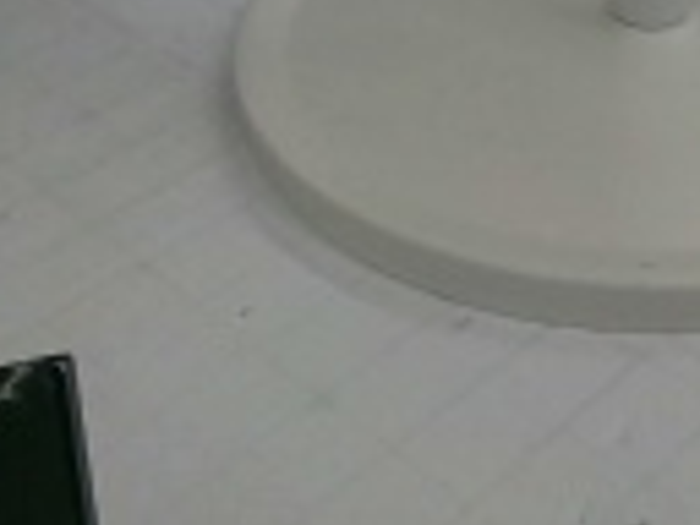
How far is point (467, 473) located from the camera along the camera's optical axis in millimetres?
208

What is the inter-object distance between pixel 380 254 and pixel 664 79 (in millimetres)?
83

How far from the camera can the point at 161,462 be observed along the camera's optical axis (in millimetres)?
219

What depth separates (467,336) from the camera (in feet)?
0.765

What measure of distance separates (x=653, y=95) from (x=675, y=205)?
0.041 metres

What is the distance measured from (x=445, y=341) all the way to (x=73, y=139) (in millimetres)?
119

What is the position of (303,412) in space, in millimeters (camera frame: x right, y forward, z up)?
(-8, 224, -28)

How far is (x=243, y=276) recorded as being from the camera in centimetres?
25.6

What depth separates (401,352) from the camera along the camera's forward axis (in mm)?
232

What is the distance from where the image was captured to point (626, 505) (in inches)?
7.76

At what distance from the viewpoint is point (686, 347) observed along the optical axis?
224 millimetres

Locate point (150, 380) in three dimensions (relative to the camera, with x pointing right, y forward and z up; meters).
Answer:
(-0.037, 0.236, -0.023)

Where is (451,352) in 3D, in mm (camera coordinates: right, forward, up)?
(20, 230, -18)

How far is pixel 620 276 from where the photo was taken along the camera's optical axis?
225 mm

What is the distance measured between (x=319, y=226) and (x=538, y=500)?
0.283 ft

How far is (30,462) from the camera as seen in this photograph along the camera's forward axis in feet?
0.233
